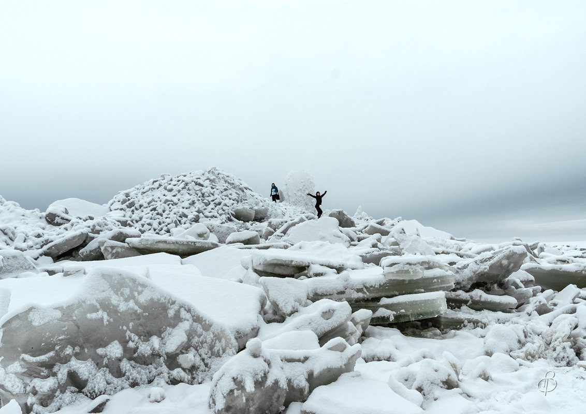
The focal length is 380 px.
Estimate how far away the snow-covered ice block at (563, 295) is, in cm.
431.2
